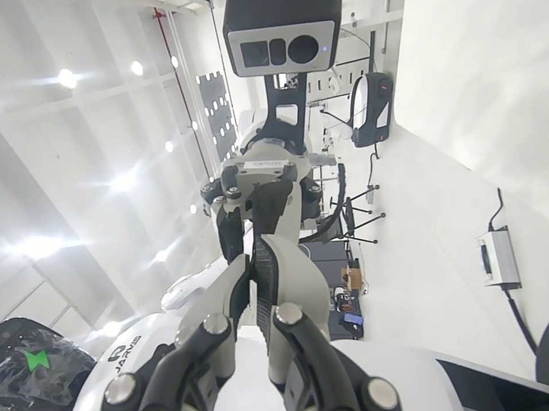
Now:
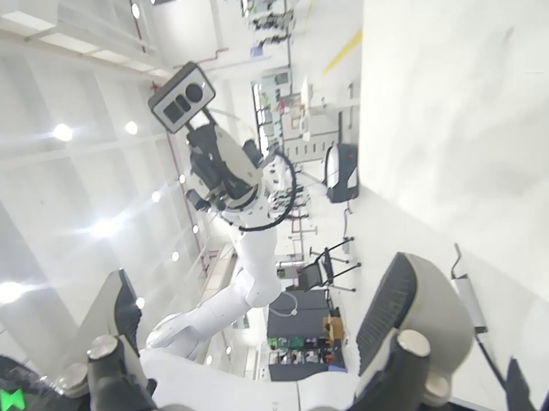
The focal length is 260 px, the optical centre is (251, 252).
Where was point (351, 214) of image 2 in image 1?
[378, 159]
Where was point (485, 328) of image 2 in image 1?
[519, 284]
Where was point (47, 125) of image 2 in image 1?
[49, 69]
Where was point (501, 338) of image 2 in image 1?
[536, 296]
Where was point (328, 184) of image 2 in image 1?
[354, 125]
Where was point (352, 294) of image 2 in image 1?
[373, 245]
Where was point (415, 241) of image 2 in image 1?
[452, 189]
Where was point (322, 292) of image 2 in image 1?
[341, 243]
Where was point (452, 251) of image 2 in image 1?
[494, 199]
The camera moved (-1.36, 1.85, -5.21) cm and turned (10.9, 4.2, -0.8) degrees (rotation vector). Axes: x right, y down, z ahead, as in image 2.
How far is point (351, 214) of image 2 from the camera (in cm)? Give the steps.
Match in image 1: (378, 159)
Lens distortion: small
Without the rotation = (378, 159) rotated by (-10.9, -4.2, 0.8) degrees = (351, 215)
Disparity in y = 215 - 214 = 1 px, too small to triangulate
Depth ≈ 350.2 cm
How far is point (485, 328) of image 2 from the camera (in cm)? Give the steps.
Match in image 1: (519, 284)
Lens distortion: small
Without the rotation = (519, 284) rotated by (-10.9, -4.2, 0.8) degrees = (492, 336)
Disparity in y = 336 - 328 = 8 px, too small to triangulate
Depth ≈ 120.9 cm
